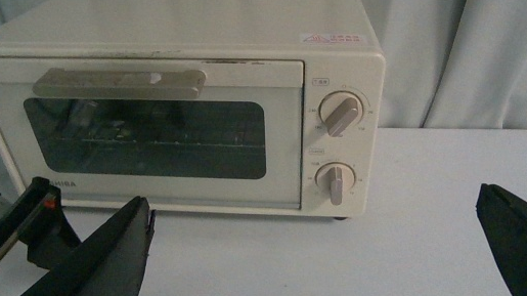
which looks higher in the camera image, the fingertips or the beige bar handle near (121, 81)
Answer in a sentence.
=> The beige bar handle near (121, 81) is higher in the camera image.
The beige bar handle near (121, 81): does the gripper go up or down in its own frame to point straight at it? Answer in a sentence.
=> For pointing at the beige bar handle near (121, 81), the required vertical shift in gripper coordinates is down.
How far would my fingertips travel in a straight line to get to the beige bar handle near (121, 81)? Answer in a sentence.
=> The gap between the jaw tips and the beige bar handle near (121, 81) is about 25.0 cm.
